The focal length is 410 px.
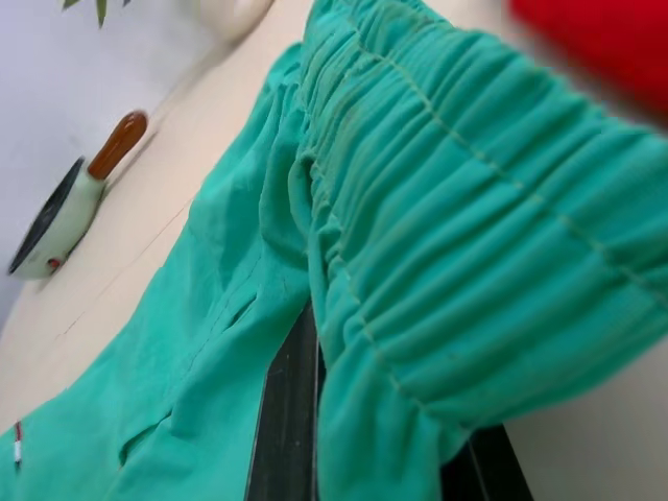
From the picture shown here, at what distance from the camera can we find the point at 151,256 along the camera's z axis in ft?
1.060

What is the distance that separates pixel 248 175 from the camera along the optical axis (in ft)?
0.396

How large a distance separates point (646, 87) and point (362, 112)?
3.43 inches

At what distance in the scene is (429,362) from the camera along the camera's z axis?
2.51 inches

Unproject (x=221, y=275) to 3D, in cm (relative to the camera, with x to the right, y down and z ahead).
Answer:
(-3.9, 1.0, 14.1)

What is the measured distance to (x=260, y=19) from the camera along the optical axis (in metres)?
0.520

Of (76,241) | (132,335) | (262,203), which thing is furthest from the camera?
(76,241)

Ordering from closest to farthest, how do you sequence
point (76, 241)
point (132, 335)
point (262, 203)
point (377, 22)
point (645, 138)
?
point (645, 138) → point (377, 22) → point (262, 203) → point (132, 335) → point (76, 241)

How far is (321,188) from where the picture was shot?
0.074 meters

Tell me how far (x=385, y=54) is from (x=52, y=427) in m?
0.276

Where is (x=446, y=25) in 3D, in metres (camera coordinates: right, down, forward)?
(0.018, -0.036, 0.066)

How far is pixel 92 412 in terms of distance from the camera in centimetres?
21.8

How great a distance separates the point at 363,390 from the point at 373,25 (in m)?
0.066

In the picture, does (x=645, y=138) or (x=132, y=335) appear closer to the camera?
(x=645, y=138)

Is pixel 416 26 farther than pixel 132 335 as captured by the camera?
No

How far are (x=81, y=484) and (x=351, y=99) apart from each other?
22.6cm

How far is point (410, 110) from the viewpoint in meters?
0.063

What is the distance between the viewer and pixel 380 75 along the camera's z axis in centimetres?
6.9

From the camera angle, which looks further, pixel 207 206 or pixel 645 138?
pixel 207 206

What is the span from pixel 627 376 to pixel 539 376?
4.1 centimetres

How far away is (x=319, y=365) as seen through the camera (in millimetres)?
68

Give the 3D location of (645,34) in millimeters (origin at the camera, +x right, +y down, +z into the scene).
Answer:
(81, -55, 105)

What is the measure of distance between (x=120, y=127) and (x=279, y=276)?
0.556m
